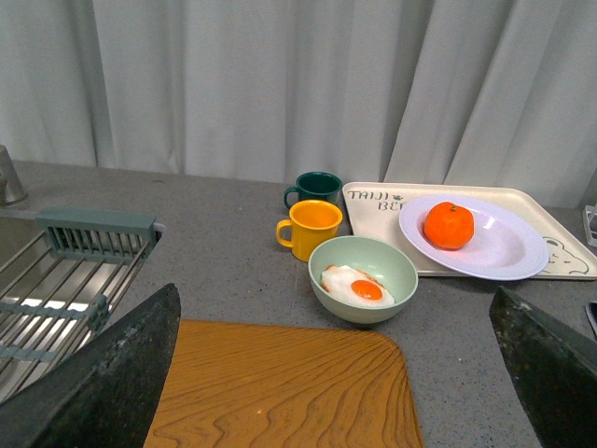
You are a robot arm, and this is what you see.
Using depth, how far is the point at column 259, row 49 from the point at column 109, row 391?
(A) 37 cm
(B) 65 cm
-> B
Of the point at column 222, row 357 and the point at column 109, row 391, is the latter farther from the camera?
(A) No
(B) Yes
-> A
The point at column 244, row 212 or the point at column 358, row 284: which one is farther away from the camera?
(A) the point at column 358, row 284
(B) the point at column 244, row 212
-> B
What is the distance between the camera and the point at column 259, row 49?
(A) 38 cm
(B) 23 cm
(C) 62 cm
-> C
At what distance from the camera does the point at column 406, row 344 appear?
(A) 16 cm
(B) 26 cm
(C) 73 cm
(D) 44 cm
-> D
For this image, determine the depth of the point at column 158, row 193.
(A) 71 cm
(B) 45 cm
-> A
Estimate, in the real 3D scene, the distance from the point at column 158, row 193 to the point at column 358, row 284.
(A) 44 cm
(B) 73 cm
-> A
